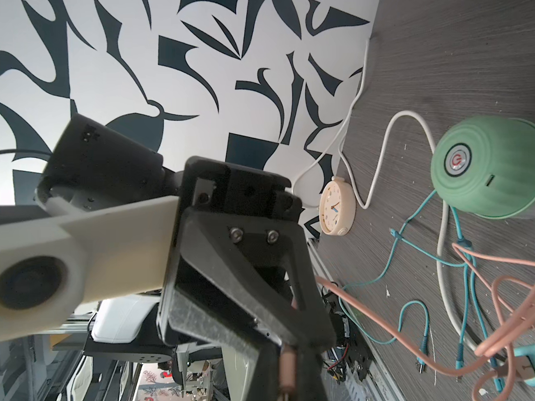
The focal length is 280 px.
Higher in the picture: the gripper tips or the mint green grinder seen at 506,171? The mint green grinder seen at 506,171
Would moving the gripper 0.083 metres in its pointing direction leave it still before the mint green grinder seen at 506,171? Yes
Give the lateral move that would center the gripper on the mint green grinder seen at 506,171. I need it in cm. right by 16.2
